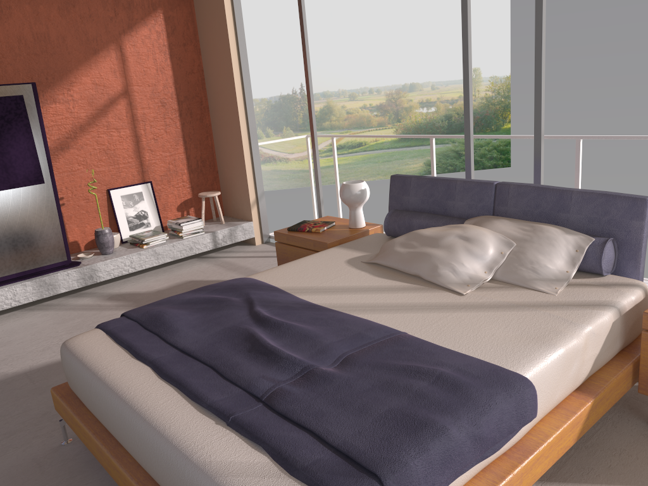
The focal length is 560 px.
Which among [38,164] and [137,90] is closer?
[38,164]

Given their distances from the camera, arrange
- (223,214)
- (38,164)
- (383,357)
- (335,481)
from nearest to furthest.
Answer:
(335,481), (383,357), (38,164), (223,214)

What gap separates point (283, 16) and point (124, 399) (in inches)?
839

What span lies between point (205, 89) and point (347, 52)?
1676cm

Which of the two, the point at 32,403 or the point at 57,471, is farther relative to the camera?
the point at 32,403

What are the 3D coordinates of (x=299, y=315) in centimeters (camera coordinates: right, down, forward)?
(-11, 33, 259)

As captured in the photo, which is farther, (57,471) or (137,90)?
(137,90)

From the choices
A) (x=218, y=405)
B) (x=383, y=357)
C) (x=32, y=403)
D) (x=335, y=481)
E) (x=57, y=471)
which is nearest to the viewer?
(x=335, y=481)

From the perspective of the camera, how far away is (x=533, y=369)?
2.03 metres

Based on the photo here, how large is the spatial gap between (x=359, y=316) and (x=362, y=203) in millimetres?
1635

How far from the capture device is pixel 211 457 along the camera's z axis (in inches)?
66.4

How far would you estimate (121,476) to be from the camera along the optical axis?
2.11 metres

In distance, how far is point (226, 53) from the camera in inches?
222

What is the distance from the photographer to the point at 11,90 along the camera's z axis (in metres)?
4.54

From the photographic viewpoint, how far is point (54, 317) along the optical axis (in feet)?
14.9

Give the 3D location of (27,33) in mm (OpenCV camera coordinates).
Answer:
(-2589, -1826, 4901)

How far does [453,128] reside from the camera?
22.6m

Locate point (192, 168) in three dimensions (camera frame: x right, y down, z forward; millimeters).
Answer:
(-1433, -819, 6126)

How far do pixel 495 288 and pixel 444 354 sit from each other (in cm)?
76

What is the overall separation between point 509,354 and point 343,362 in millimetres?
627

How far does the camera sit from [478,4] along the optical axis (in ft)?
70.2

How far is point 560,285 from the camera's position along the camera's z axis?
8.79ft

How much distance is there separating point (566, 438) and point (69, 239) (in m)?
4.75
